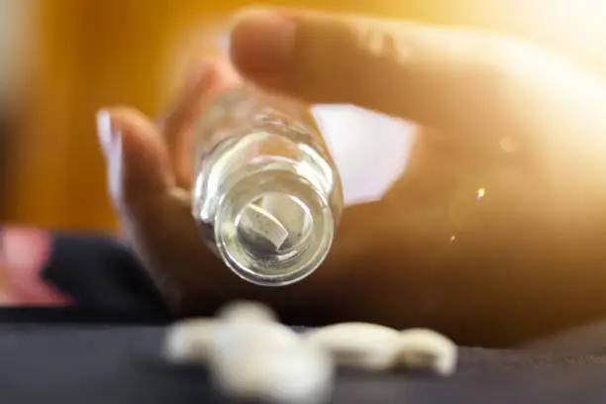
width check, the glass bottle at (263, 187) vs 5 centimeters: is it wider
A: Yes
B: No
=> B
width check, the bottle mouth at (273, 228) vs 4 centimeters: is it wider
A: No
B: Yes
=> A
Depth of the bottle mouth at (273, 228) from the viewer?
A: 19.5 centimeters
B: 61.3 centimeters
C: 34.5 centimeters
=> A
Could you tell me how long the round tablet at (358, 345) is in the real world?
=> 1.5 centimeters
